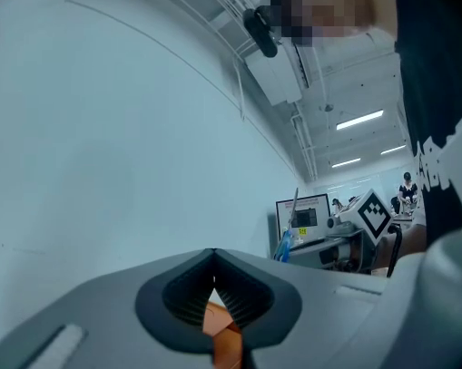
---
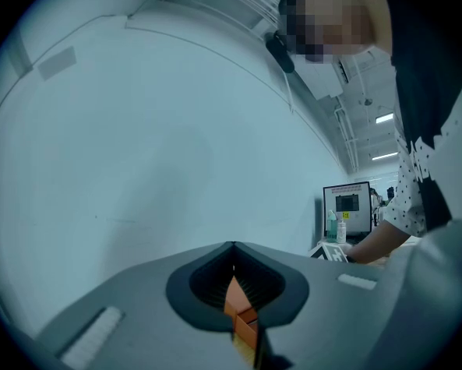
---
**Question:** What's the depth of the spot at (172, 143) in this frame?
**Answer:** ~39.9 cm

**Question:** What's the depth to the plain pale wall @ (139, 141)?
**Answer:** ~33.2 cm

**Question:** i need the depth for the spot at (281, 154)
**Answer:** ~78.0 cm

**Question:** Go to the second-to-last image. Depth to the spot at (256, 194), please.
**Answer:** ~114.3 cm

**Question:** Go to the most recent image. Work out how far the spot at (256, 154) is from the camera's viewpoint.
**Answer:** ~63.5 cm

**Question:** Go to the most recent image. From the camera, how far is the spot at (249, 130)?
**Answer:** ~63.3 cm

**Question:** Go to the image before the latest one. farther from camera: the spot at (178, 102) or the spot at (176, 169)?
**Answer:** the spot at (178, 102)

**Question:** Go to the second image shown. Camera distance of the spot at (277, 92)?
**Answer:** ~97.6 cm

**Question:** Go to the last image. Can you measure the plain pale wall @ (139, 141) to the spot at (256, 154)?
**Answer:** ~54.4 cm

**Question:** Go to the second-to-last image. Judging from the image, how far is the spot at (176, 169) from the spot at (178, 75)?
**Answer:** ~61.6 cm

